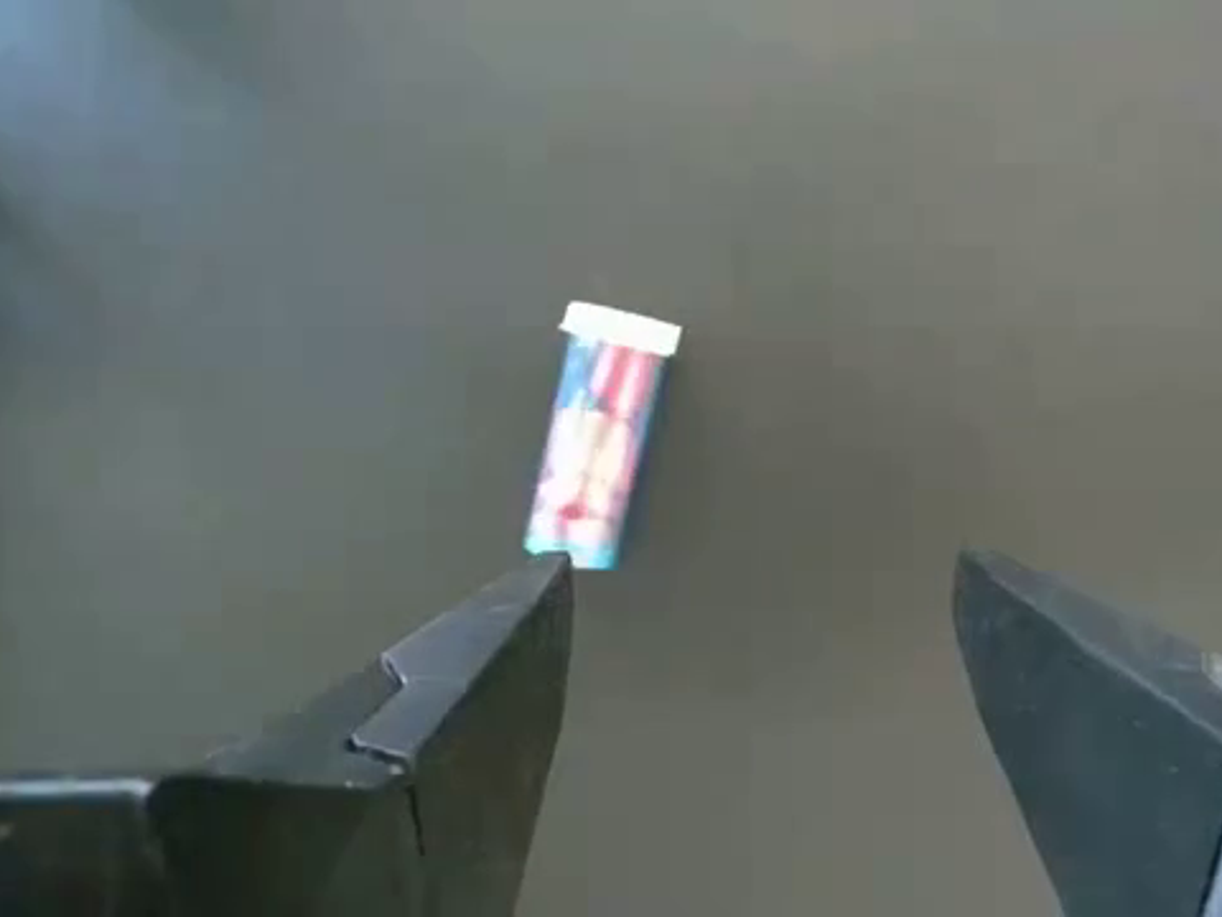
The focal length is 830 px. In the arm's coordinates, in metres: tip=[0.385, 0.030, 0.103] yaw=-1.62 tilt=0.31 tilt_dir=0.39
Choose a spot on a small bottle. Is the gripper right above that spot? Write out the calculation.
Small bottle: at (596, 439)
Where the gripper would land: (803, 491)
Gap right in the picture ≈ -0.051 m
Gap up in the picture ≈ 0.015 m
Picture right, in the arm's axes = (cos(yaw), sin(yaw)) = (cos(-1.62), sin(-1.62)) = (-0.049, -0.999)
Picture up, in the arm's axes = (-sin(yaw), cos(yaw)) = (0.999, -0.049)
Move = gap right · picture right + gap up · picture up = -0.051 · (-0.049, -0.999) + 0.015 · (0.999, -0.049) = (0.017, 0.050) m
Goal = tip + move = (0.385, 0.030) + (0.017, 0.050) = (0.402, 0.080) m
Distance to move = √(0.017² + 0.050²) = 0.053 m
Lined up (within 0.02 m)? 0.053 ≥ 0.02, so no
